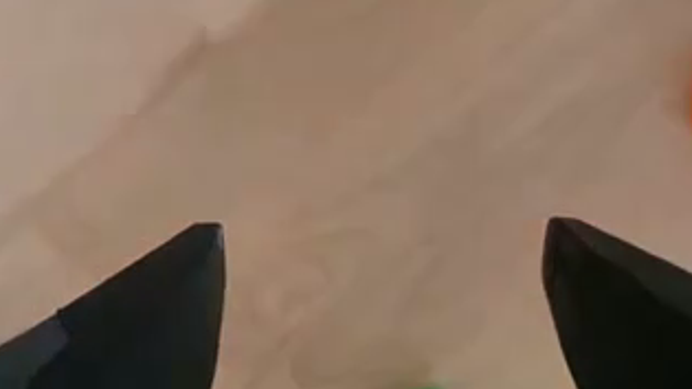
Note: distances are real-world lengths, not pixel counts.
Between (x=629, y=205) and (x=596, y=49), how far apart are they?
0.059m

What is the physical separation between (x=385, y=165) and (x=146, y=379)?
17.7cm

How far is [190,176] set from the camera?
23.9 cm

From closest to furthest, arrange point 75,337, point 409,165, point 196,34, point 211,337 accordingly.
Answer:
point 75,337
point 211,337
point 196,34
point 409,165

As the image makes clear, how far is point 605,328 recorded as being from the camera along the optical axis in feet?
0.292

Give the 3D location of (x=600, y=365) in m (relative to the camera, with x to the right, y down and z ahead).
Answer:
(0.031, 0.021, 0.091)

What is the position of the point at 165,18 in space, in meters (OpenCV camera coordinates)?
(-0.058, -0.056, 0.221)

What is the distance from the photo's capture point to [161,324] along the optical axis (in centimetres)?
7.7

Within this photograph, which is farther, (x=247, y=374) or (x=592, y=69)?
(x=247, y=374)

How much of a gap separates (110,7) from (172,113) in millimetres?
39

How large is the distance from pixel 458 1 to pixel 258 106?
0.243 ft

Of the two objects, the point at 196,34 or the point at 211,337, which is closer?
the point at 211,337

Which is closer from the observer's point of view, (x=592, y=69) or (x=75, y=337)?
(x=75, y=337)

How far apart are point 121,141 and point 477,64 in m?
0.121

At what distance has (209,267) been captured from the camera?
0.094 metres

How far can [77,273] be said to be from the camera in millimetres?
246

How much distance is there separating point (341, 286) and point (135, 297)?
0.605ft

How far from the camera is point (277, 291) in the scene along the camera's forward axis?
0.842ft

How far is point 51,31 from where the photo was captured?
219mm

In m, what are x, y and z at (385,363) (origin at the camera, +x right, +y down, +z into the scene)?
(0.014, 0.062, 0.270)

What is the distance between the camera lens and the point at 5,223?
23.8 centimetres

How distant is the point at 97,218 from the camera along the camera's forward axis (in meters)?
0.241

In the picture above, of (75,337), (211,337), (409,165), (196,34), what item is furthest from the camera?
(409,165)
